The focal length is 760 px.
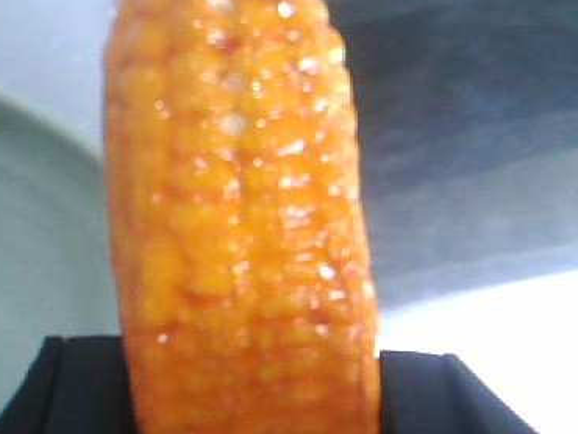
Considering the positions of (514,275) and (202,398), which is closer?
(202,398)

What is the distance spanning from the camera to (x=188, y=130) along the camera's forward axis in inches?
3.38

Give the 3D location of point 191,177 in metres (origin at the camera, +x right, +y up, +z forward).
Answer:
(-0.011, 0.004, 0.086)

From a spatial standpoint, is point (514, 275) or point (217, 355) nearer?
point (217, 355)

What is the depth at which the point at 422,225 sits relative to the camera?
7.26 inches

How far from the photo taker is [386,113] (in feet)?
0.596

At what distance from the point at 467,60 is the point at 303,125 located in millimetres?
111

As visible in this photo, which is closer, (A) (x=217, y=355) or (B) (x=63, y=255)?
(A) (x=217, y=355)

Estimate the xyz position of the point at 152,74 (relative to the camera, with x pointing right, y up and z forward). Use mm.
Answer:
(-16, 16, 87)

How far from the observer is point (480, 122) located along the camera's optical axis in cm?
19.1

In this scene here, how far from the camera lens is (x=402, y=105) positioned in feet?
0.601

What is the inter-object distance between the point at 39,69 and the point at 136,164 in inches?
4.72

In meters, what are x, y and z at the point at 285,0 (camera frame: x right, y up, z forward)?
(0.000, 0.026, 0.091)

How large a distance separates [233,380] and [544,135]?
136 millimetres

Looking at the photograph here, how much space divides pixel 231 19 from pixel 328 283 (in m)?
0.033

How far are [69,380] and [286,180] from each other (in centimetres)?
3.8

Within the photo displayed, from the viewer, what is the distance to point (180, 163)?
8.6cm

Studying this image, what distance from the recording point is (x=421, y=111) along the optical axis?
185mm

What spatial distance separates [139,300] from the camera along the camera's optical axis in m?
0.088

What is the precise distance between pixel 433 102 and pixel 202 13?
4.29 inches

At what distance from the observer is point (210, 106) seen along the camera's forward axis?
8.6 centimetres
